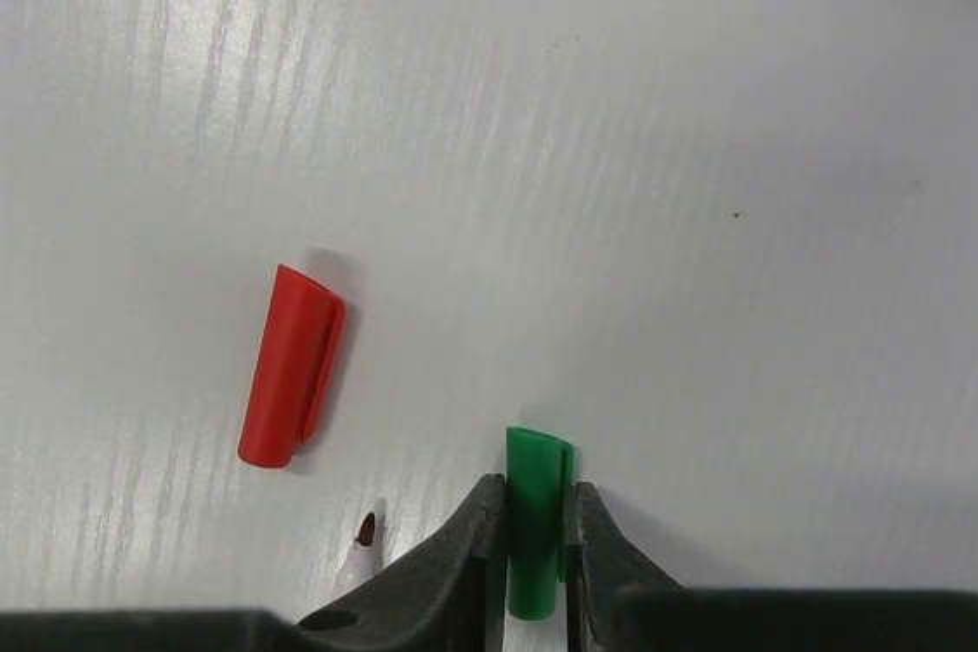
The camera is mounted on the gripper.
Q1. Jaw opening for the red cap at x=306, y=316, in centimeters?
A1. To grasp the red cap at x=306, y=316, the gripper must open about 1.4 centimeters.

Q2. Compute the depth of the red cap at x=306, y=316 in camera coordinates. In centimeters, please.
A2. From where the picture was taken, the red cap at x=306, y=316 is about 13.8 centimeters away.

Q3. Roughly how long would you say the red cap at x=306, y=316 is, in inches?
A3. Judging from the image, the red cap at x=306, y=316 is about 1.6 inches long.

